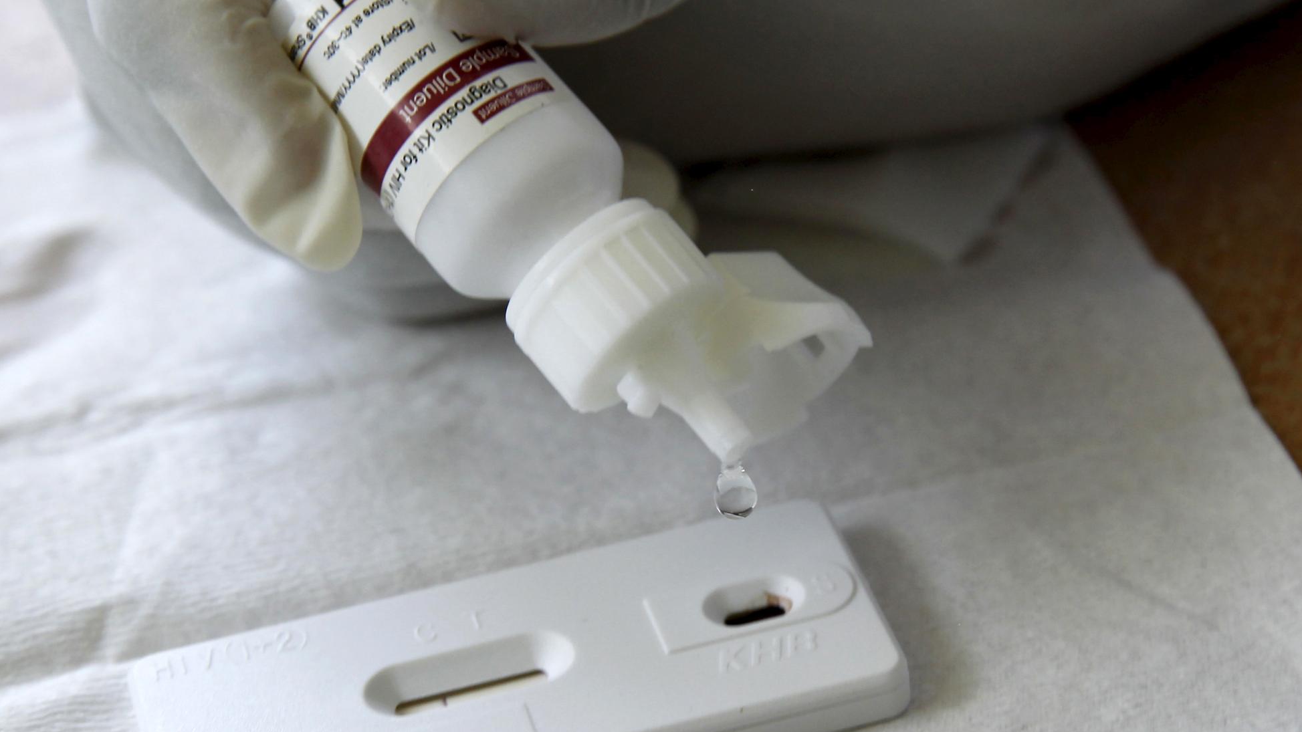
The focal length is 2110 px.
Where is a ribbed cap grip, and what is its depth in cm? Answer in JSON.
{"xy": [607, 298], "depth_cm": 18.5}
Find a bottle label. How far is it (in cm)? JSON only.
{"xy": [410, 86], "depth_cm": 19.0}
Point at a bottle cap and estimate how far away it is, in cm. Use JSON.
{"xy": [680, 329], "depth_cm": 19.1}
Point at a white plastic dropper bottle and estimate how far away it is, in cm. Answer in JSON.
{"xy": [554, 218], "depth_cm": 19.1}
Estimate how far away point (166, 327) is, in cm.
26.7
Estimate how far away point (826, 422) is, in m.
0.244
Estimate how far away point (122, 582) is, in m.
0.230
